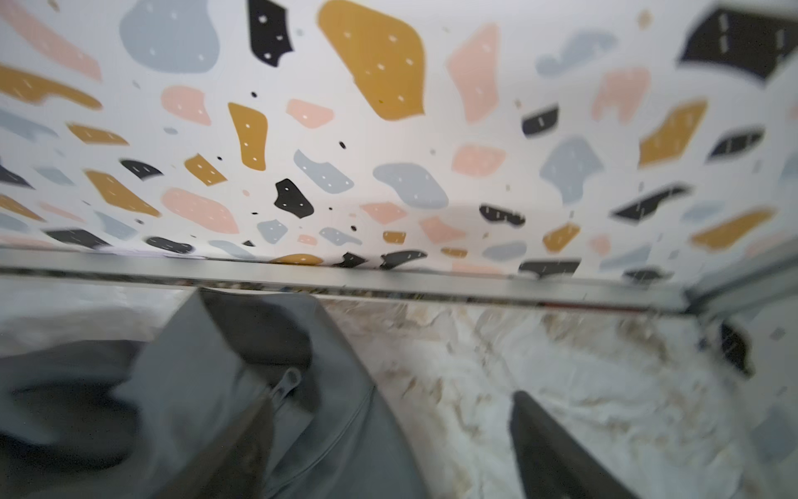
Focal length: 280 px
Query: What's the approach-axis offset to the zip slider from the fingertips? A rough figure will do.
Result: Roughly 0.06 metres.
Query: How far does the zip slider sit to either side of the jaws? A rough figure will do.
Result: 0.07 metres left.
